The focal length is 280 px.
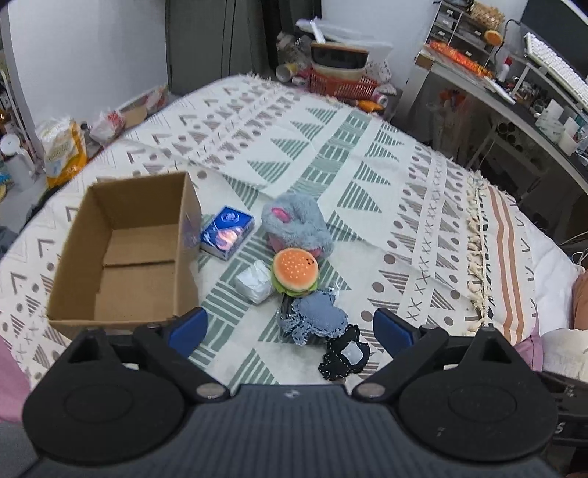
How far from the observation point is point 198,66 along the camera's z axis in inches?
49.75

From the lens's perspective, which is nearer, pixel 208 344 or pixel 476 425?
pixel 476 425

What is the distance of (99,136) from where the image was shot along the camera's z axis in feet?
3.43

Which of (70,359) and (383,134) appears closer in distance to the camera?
(70,359)

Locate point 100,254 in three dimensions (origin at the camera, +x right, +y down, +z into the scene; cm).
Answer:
(-27.0, 1.3, 32.1)

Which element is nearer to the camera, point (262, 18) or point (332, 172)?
point (332, 172)

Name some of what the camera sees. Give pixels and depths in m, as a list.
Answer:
- open cardboard box (121, 254): 0.339 m
- small white packet (254, 281): 0.316 m
- blue card box (226, 237): 0.353 m
- patterned blanket (368, 177): 0.480 m
- red basket (342, 86): 0.636 m
- plush burger (294, 272): 0.291 m

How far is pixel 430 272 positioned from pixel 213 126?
50.2 centimetres

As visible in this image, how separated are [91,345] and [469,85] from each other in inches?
29.40

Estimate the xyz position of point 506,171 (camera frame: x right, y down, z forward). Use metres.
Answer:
(0.928, -0.319, 0.876)

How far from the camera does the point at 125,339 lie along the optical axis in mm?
82

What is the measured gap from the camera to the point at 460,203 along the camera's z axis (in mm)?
504

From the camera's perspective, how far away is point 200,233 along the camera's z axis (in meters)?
0.36

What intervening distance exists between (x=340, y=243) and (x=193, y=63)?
59.17 inches

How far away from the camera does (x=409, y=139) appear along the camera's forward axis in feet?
1.93

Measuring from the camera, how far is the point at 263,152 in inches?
19.54

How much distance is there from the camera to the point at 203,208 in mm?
404

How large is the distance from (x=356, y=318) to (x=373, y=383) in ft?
0.93
